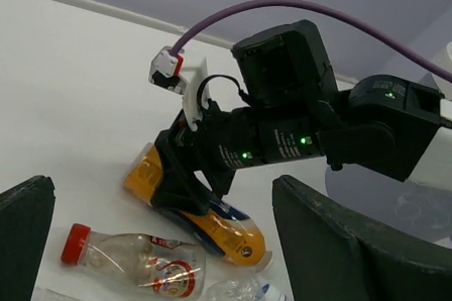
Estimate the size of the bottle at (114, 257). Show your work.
Real size ≈ 14.0 cm
Opposite edges: (65, 247), (204, 275)
Apparent size = √((204 - 65)² + (275 - 247)²) = 142 px
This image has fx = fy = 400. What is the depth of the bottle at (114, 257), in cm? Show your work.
Distance from the camera = focal length × real size / apparent size = 400 × 14.0 / 142 = 39.4 cm
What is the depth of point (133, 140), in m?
0.54
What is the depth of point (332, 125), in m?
0.31
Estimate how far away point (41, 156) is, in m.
0.46
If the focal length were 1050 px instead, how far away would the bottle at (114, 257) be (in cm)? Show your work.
Distance from the camera = focal length × real size / apparent size = 1050 × 14.0 / 142 = 103.5 cm
